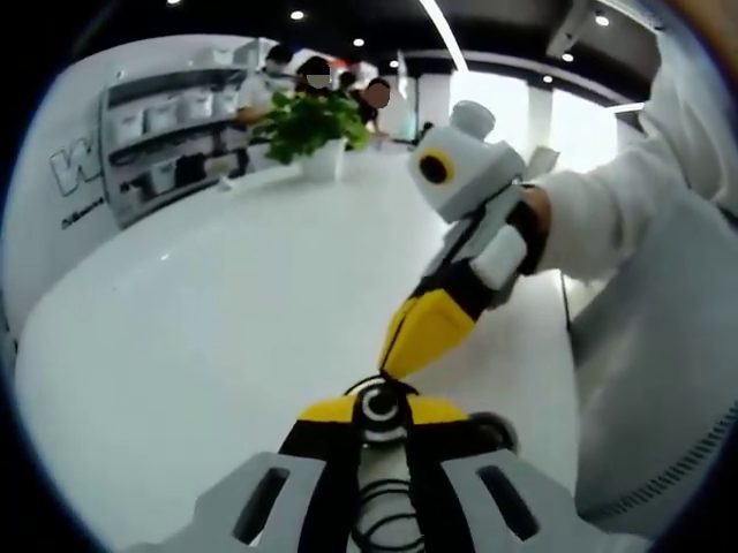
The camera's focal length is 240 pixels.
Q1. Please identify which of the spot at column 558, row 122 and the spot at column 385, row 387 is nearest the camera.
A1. The spot at column 385, row 387.

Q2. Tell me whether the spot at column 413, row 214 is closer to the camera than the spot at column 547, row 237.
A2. No.

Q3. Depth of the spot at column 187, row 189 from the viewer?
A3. Approximately 1.480 meters.

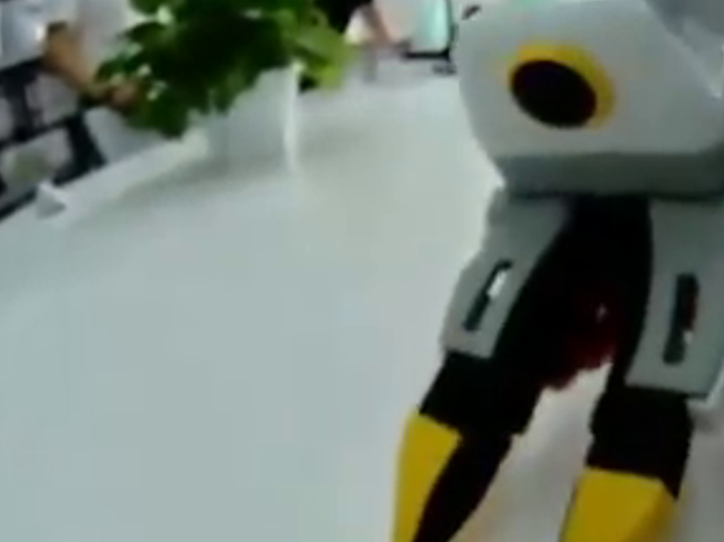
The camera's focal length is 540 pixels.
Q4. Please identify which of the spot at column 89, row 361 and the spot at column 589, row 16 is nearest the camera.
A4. The spot at column 589, row 16.

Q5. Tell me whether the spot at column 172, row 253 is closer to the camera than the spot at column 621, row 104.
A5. No.

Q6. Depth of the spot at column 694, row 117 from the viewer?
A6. Approximately 0.109 meters.

